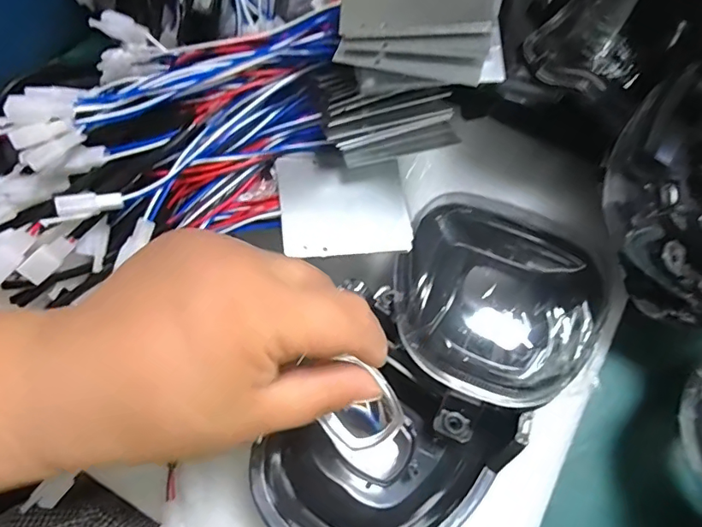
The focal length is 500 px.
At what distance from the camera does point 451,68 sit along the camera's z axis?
231 mm

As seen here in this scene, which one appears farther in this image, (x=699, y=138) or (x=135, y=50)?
(x=135, y=50)

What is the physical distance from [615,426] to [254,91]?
0.30m

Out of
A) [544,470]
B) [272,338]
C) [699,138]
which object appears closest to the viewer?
[272,338]

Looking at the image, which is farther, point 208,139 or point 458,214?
point 458,214

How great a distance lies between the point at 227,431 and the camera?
0.18m

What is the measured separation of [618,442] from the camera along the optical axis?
31.4cm

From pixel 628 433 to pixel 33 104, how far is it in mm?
392

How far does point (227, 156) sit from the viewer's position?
0.929 feet

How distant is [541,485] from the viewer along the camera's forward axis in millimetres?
298

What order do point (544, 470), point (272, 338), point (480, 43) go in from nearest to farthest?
point (272, 338) → point (480, 43) → point (544, 470)

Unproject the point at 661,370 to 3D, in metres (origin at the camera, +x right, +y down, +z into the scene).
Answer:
(0.207, 0.072, 0.323)

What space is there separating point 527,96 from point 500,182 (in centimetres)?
6.4

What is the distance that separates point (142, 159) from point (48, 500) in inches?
8.01

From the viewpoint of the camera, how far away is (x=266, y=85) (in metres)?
0.28

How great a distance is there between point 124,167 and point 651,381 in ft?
1.15

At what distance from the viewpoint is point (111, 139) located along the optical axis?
0.28 m

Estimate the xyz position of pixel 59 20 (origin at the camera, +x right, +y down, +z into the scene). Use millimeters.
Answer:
(-229, -192, 406)

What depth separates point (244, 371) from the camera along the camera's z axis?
0.559 ft

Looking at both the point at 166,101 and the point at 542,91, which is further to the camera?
the point at 542,91

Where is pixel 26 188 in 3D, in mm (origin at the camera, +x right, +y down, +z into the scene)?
(-175, -40, 280)

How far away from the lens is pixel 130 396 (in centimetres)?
16.2

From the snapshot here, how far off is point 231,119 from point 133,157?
0.06 metres
